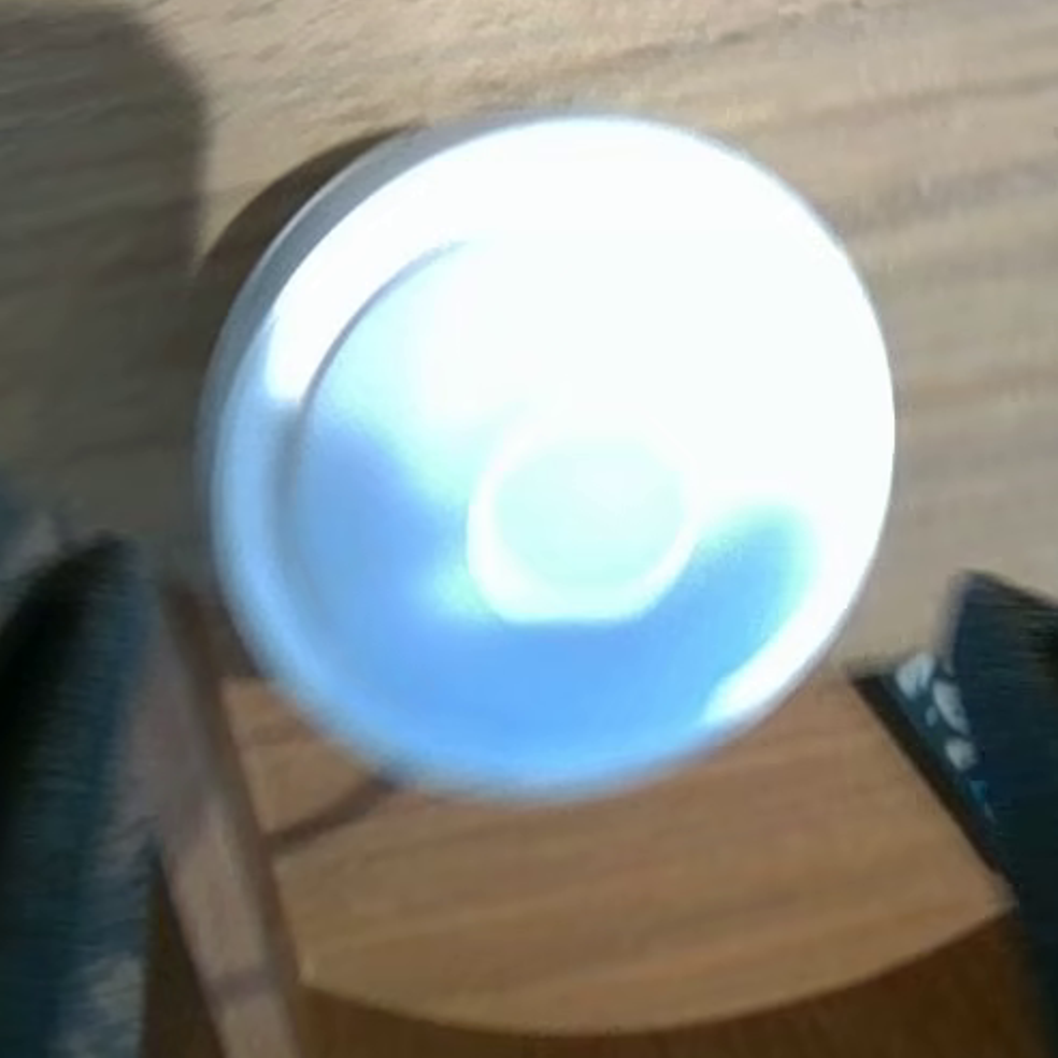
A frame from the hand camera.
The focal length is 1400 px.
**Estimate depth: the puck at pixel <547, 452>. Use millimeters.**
145 mm

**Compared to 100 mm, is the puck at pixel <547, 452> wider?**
no

